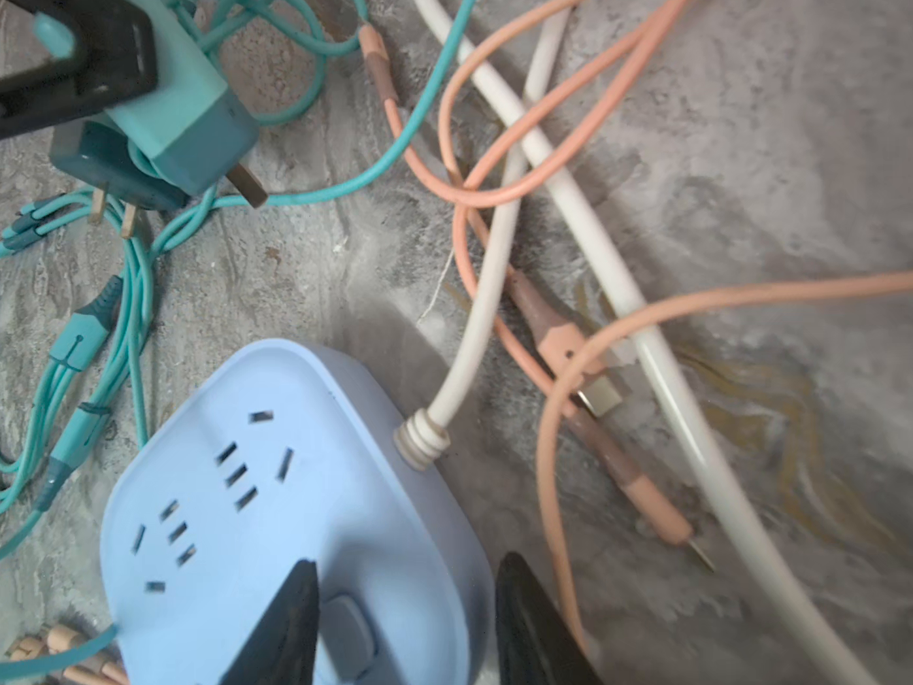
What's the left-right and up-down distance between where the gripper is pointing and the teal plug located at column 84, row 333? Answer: left by 126 millimetres and up by 6 millimetres
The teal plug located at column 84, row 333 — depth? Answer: 181 millimetres
